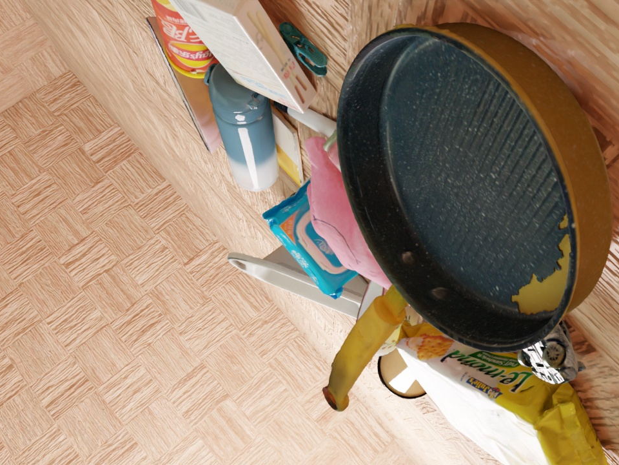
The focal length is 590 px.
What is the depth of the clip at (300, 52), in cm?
50.3
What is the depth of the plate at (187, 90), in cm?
81.0
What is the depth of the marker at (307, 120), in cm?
59.8
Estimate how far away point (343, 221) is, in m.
0.581
